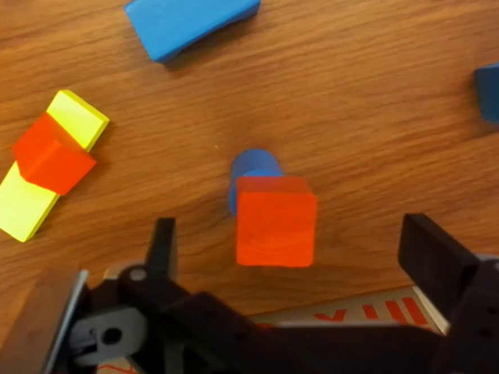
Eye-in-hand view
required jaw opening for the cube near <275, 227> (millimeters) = 27
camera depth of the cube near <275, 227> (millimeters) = 141
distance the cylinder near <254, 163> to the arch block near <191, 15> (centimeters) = 7.4
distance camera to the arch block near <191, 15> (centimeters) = 19.0
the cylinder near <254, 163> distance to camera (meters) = 0.195
